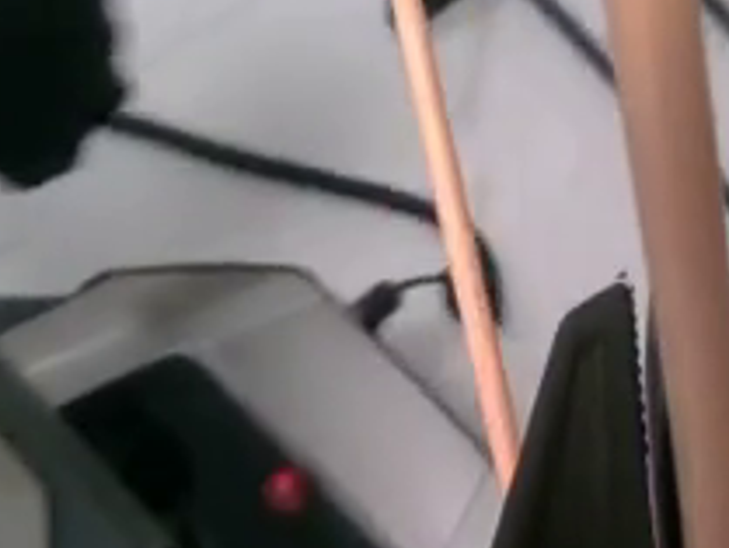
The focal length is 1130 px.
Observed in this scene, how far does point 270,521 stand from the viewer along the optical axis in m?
0.83

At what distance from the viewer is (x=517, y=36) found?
122.3cm

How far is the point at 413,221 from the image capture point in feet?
3.79

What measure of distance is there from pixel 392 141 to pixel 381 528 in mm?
497

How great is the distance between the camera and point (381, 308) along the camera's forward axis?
0.91 m

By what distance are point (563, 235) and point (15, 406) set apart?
2.604ft

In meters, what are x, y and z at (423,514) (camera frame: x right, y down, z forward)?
(0.043, 0.174, 0.813)

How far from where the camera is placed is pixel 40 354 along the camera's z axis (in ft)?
2.85

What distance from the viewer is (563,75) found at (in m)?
1.21

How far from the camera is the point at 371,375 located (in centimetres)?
85.8

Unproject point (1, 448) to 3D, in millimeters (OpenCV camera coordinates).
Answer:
(-119, 59, 396)

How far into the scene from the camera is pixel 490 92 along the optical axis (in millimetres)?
1206

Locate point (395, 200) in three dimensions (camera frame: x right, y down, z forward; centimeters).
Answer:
(3.4, -7.4, 116.7)

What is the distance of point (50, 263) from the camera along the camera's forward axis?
1.18 metres
